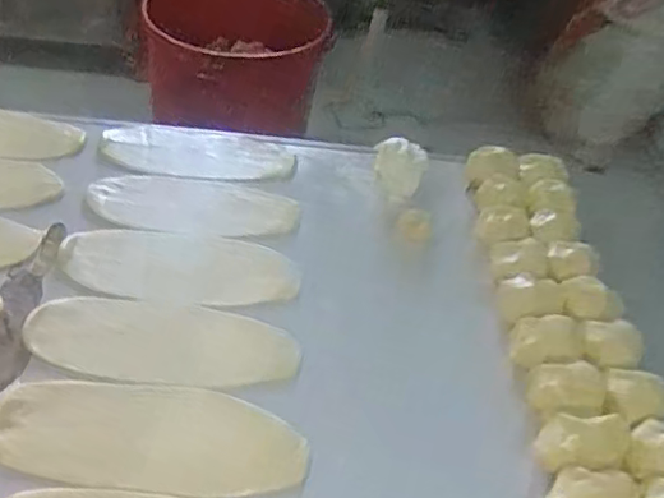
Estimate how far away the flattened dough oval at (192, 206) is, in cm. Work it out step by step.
Opposite edges: (85, 197), (299, 216)
Real size ~ 22.3 cm
Size in pixels = sqrt((299 - 85)**2 + (216 - 197)**2) = 215 px
Focal length ~ 720 px
Distance = focal length * real size / size in pixels = 720 * 22.3 / 215 = 74.7 cm
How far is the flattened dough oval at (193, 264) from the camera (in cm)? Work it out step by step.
Opposite edges: (57, 257), (300, 279)
Real size ~ 23.0 cm
Size in pixels = sqrt((300 - 57)**2 + (279 - 257)**2) = 244 px
Distance = focal length * real size / size in pixels = 720 * 23.0 / 244 = 67.9 cm
